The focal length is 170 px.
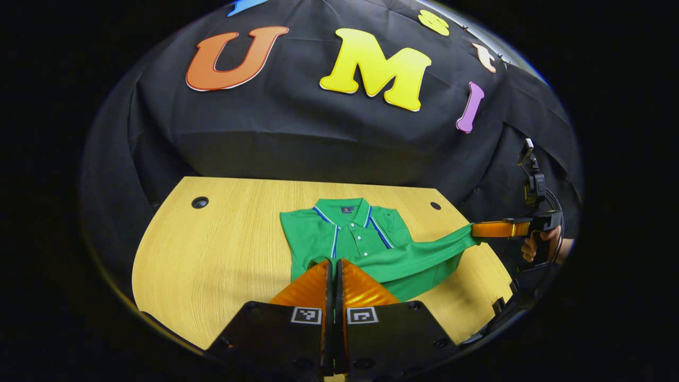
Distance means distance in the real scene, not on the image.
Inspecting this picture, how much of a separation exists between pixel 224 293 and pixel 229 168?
41.3cm

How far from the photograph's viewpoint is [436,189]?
2.364ft

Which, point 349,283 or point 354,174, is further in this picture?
point 354,174

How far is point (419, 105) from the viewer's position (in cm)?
43.9

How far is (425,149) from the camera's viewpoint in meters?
0.545

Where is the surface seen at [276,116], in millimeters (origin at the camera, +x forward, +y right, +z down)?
(392, -166, -239)

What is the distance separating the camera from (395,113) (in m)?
0.448

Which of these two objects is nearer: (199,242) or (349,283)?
(349,283)

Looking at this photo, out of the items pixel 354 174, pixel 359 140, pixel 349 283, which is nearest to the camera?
pixel 349 283

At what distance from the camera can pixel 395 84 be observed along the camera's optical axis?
0.384 metres

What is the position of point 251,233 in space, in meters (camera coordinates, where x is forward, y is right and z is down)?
(0.315, -0.181, 0.093)

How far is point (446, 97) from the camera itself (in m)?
0.417

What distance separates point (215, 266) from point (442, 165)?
0.831m

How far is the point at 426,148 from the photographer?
543mm

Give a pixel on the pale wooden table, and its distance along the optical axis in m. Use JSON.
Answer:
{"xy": [223, 255], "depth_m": 0.248}

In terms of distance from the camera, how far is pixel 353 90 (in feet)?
1.273

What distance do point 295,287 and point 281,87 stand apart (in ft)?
1.557

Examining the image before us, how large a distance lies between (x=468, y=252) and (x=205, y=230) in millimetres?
698
